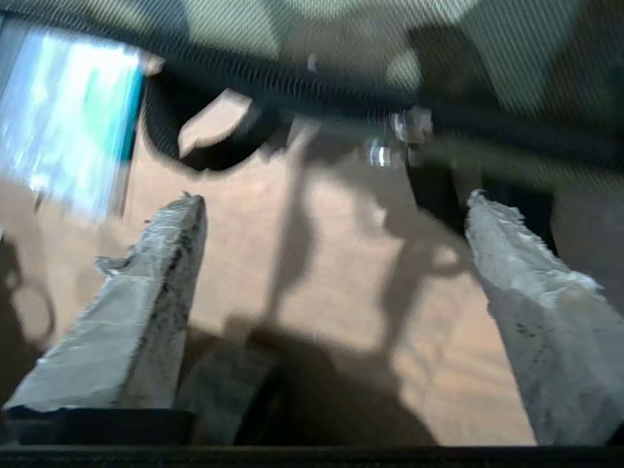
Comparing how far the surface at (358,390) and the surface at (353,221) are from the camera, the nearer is the surface at (353,221).
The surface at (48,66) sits 0.343 m from the camera.
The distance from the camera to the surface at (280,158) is 0.332 m.
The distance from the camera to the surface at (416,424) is 0.377 m.
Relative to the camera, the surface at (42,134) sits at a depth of 0.377 m.
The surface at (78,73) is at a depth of 0.343 m.
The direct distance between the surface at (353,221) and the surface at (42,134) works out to 0.295 m.
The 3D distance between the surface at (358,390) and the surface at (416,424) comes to 0.059 m.
